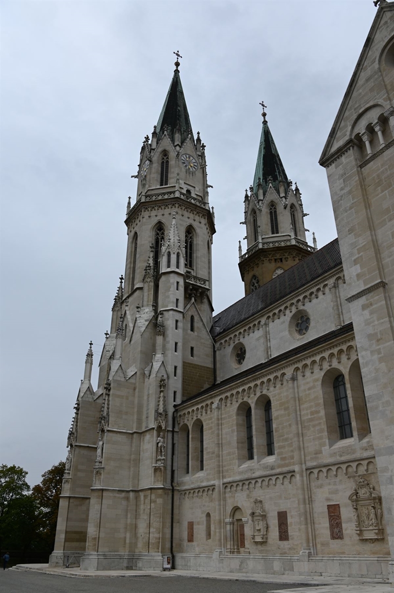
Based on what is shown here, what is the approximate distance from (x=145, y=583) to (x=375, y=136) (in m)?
17.1

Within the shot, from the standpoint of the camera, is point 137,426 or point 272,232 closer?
point 137,426

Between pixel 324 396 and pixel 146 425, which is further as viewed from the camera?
pixel 146 425

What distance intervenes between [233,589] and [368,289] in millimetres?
9350

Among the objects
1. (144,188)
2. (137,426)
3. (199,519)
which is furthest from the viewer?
(144,188)

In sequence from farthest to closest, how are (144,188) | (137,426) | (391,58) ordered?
(144,188), (137,426), (391,58)

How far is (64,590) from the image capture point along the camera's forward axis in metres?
14.2

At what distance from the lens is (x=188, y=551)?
23.6m

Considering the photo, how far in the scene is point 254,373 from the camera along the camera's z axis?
21.9m

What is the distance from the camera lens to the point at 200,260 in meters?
36.2

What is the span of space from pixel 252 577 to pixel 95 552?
1047cm

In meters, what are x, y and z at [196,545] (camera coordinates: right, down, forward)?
(-0.01, 12.11, 23.20)

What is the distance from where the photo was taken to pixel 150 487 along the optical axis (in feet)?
82.0

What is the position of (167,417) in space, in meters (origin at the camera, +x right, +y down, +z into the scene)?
(-1.70, 6.88, 27.11)

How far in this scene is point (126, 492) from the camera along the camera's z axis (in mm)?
26000

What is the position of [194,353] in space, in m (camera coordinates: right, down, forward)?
(-0.17, 3.66, 30.84)

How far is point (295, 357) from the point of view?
64.5 ft

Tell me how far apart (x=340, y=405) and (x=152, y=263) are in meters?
19.0

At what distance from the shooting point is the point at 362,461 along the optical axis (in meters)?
16.0

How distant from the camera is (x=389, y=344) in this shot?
1296cm

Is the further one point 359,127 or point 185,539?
point 185,539

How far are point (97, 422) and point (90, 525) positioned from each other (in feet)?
27.6

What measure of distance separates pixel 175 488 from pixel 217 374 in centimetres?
812
